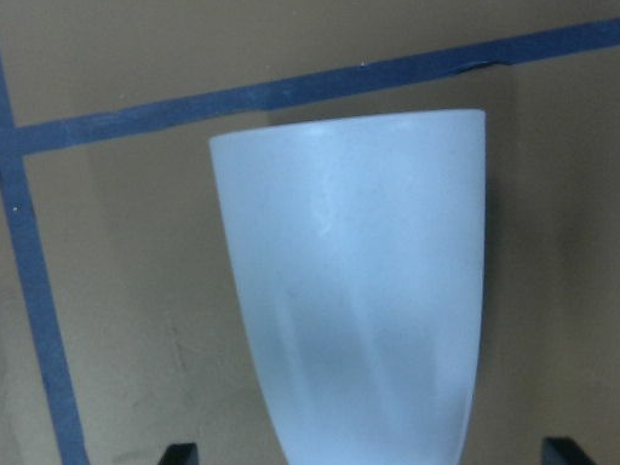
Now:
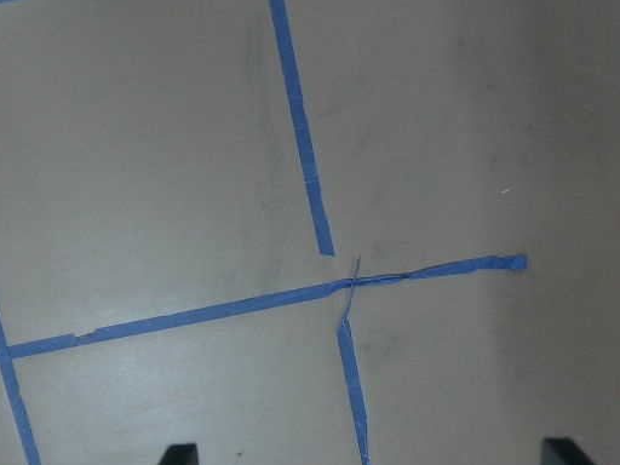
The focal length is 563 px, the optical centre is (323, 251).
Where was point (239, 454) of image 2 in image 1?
out of view
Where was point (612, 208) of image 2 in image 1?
out of view
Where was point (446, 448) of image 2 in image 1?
out of view
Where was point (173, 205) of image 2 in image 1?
out of view
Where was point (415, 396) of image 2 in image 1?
out of view
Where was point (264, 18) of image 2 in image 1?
[11, 288]
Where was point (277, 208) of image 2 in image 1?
out of view
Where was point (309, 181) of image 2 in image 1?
out of view
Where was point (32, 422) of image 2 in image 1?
out of view
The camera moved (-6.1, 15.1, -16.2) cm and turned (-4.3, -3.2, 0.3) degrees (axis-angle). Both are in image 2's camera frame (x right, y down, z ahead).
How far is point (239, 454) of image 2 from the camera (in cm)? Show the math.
Match in image 1: out of view, so can't triangulate
Estimated depth ≈ 41.3 cm
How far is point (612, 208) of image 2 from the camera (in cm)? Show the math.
Match in image 1: out of view, so can't triangulate
Estimated depth ≈ 38.6 cm
